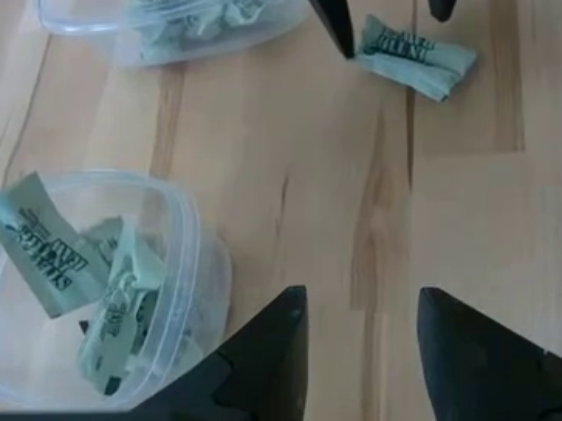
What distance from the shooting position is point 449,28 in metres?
0.219

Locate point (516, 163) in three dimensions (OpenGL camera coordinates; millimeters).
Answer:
(91, 18, -187)

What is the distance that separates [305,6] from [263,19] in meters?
0.022

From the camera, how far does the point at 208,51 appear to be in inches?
10.47

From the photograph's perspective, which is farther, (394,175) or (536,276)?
(394,175)

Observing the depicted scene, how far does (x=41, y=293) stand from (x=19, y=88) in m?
0.181

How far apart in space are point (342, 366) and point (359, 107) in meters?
0.111

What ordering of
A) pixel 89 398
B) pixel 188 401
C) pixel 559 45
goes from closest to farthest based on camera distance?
pixel 188 401
pixel 559 45
pixel 89 398

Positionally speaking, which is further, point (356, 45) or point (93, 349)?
point (356, 45)

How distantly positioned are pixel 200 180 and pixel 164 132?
39 mm

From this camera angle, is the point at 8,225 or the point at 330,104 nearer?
the point at 8,225

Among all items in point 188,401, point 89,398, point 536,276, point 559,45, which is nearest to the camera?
point 188,401

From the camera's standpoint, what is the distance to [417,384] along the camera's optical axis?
17.3cm

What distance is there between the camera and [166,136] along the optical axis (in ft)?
0.856

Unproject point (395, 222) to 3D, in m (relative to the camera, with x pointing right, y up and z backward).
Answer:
(0.046, -0.005, -0.198)

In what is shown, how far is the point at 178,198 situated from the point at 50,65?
0.641 ft

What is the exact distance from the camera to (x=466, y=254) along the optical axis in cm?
18.2

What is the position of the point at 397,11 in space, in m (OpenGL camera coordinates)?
(0.055, 0.094, -0.234)

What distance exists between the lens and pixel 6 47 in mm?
342

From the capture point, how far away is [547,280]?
0.552 ft

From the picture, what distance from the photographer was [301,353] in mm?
88

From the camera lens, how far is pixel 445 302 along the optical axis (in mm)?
94

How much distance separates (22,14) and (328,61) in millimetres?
233
